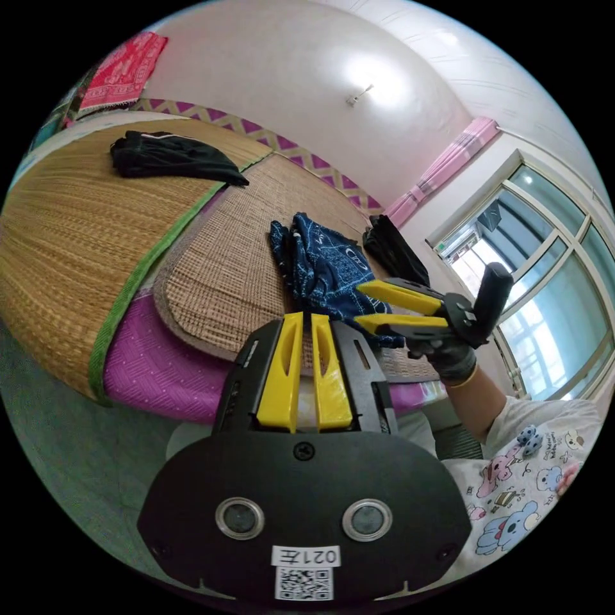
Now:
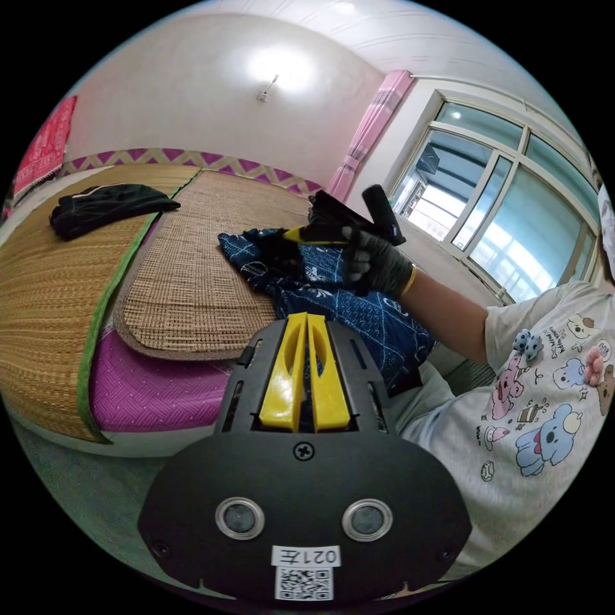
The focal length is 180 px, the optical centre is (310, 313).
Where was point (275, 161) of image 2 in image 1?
[345, 167]
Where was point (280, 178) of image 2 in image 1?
[345, 186]
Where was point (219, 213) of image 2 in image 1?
[283, 204]
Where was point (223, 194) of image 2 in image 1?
[290, 185]
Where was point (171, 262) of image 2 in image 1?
[227, 243]
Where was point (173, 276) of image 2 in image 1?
[226, 259]
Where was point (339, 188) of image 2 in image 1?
[398, 214]
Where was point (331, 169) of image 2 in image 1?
[396, 193]
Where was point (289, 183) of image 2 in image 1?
[351, 193]
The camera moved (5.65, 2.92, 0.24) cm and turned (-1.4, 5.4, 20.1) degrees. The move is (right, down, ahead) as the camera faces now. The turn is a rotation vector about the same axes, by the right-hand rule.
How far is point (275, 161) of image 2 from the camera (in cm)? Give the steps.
Match in image 1: (345, 167)
Lens distortion: too large to triangulate
Depth by eye ≈ 179.1 cm
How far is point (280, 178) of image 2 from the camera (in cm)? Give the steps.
Match in image 1: (345, 186)
Lens distortion: too large to triangulate
Depth by eye ≈ 200.2 cm
